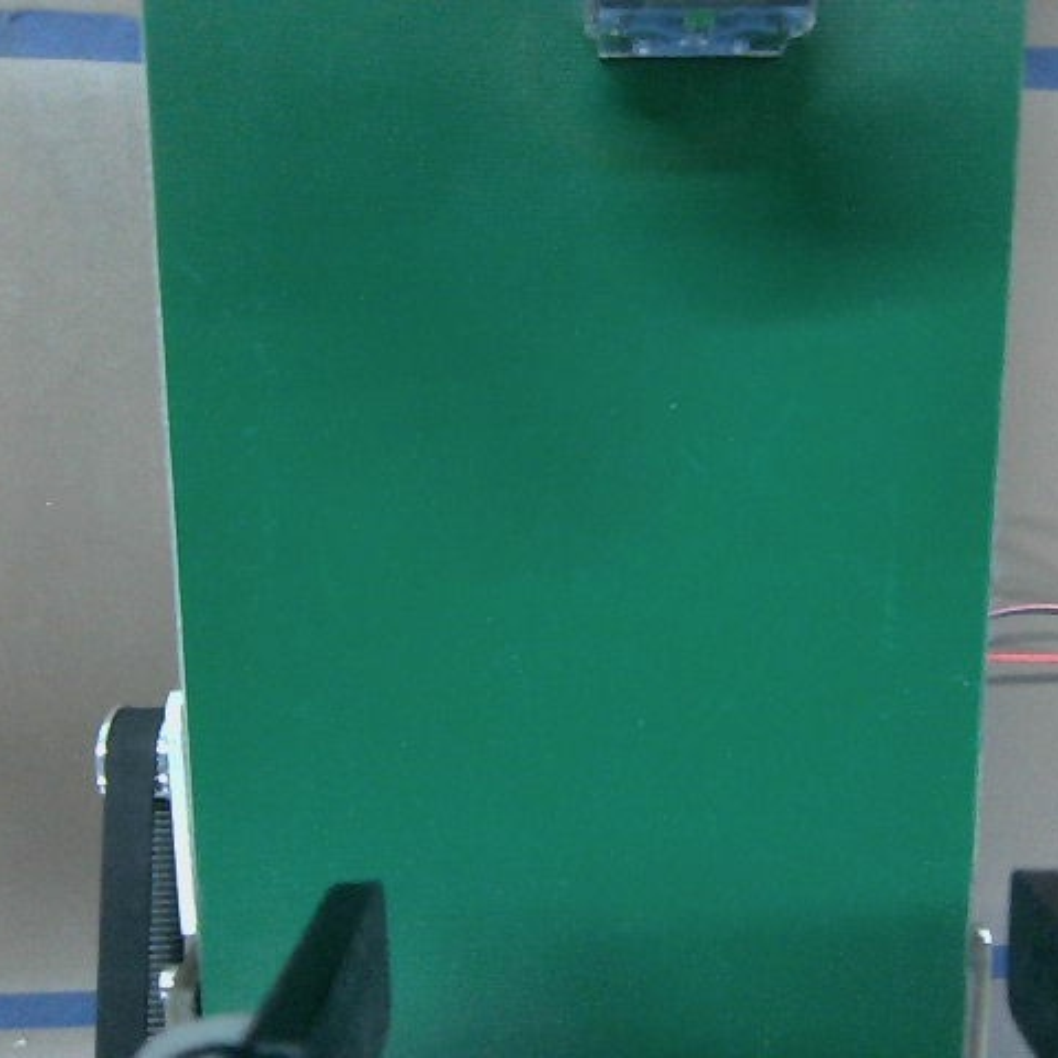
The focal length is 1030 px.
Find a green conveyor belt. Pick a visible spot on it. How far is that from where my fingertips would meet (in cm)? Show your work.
Where the fingertips would meet: pixel (690, 898), depth ≈ 16.0 cm
Green conveyor belt: pixel (583, 369), depth ≈ 18.1 cm
Forward = object depth - fingertip depth = 18.1 - 16.0 = 2.1 cm
Right of the fingertips ≈ -1.7 cm
Down from the fingertips ≈ -8.6 cm
Distance = √(forward² + right² + down²) = √(2.1² + (-1.7)² + (-8.6)²) = 9.0 cm
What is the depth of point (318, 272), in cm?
17.4
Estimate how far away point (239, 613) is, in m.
0.18
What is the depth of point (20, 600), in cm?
24.9
